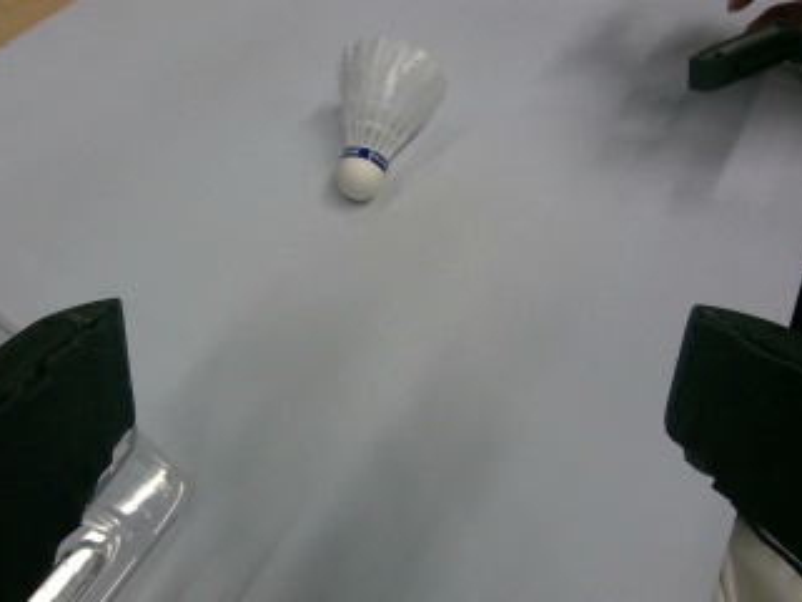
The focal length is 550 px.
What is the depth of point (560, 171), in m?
0.32
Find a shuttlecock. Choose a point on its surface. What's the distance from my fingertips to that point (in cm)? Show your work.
Where the fingertips would meet: pixel (394, 337), depth ≈ 11.4 cm
Shuttlecock: pixel (387, 106), depth ≈ 28.7 cm
Forward = object depth - fingertip depth = 28.7 - 11.4 = 17.3 cm
Right of the fingertips ≈ 1.1 cm
Down from the fingertips ≈ -11.0 cm
Straight-line distance = √(forward² + right² + down²) = √(17.3² + 1.1² + (-11.0)²) = 20.5 cm
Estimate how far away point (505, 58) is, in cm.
36.9
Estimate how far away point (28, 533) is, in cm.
6.5
